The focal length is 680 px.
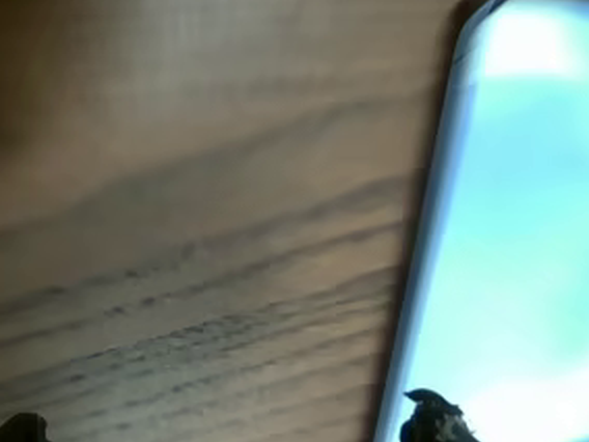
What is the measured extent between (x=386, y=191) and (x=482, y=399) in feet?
0.190

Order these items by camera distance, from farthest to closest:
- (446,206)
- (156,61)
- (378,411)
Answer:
(378,411) → (446,206) → (156,61)

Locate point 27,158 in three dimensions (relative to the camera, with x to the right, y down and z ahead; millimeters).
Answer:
(-52, -12, 126)

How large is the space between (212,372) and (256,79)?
0.221 feet

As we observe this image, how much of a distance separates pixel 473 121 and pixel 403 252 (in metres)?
0.034

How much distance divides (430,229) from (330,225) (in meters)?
0.022

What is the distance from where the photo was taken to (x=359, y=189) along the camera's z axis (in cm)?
15.0

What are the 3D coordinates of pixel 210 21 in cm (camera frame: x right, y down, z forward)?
(-1.6, -3.8, 12.9)

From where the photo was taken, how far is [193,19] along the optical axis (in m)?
0.127

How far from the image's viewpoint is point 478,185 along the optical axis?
0.148m

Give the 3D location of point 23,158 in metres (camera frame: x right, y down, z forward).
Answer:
(-0.053, -0.012, 0.126)

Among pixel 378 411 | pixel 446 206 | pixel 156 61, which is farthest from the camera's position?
pixel 378 411

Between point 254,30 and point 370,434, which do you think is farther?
point 370,434

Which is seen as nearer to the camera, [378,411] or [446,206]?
[446,206]

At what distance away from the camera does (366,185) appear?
0.493 feet

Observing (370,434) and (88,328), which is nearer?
(88,328)

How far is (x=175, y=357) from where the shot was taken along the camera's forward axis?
15.1 centimetres

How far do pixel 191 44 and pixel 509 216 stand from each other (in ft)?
0.255

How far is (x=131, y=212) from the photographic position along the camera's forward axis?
137 millimetres

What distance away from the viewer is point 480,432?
17.4 centimetres

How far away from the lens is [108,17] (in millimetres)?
122

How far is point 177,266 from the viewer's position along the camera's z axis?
0.471ft

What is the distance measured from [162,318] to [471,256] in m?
0.069
